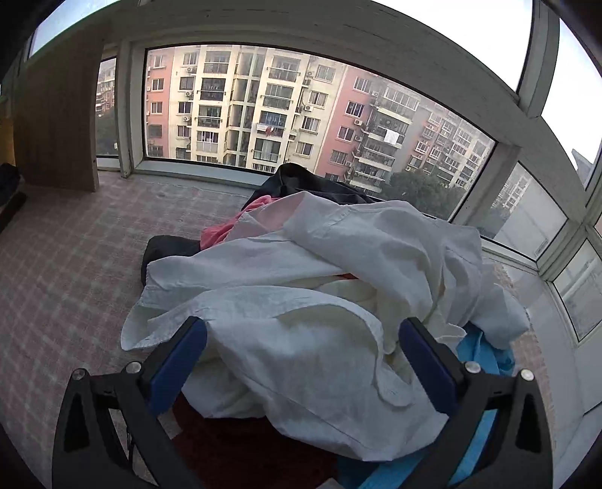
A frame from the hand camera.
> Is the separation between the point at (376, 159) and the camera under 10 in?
No
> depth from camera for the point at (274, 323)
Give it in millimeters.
~139 mm
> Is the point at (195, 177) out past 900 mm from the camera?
No
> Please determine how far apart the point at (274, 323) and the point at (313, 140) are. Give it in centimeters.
~41.7 cm
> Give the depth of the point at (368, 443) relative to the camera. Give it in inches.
~4.7 in
